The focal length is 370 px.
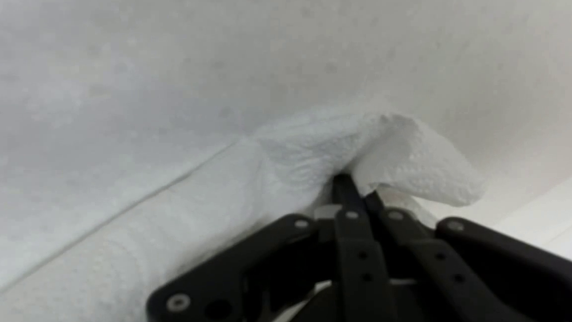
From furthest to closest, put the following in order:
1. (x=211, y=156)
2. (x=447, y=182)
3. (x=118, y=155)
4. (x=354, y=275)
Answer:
(x=447, y=182), (x=211, y=156), (x=118, y=155), (x=354, y=275)

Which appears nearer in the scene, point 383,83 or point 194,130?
point 194,130

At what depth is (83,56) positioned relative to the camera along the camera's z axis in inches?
3.63

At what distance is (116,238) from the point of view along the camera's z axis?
0.432ft

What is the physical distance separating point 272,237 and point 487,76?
13.7 centimetres

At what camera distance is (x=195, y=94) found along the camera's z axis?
11.3 cm

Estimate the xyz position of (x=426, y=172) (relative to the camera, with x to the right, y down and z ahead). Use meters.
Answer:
(0.060, 0.005, 0.156)

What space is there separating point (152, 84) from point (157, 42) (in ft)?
0.041

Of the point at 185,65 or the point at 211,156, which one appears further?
the point at 211,156

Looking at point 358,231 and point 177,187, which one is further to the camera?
point 177,187

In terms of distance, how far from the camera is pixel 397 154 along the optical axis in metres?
0.154

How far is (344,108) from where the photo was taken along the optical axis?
5.75 inches

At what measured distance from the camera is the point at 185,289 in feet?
0.294

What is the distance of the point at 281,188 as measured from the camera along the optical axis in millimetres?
154

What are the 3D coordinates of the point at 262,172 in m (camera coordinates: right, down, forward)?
(-0.010, 0.004, 0.146)

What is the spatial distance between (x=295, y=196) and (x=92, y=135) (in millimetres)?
82

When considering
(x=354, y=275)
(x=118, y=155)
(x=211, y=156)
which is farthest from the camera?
(x=211, y=156)

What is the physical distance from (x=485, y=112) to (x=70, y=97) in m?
0.192

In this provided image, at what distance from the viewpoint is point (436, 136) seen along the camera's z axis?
0.525 ft

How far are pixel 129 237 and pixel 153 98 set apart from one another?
0.181ft

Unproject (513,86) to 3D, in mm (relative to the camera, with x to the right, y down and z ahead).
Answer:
(121, -39, 193)

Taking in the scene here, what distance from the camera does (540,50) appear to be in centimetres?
18.3

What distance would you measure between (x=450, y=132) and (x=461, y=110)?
0.045 ft
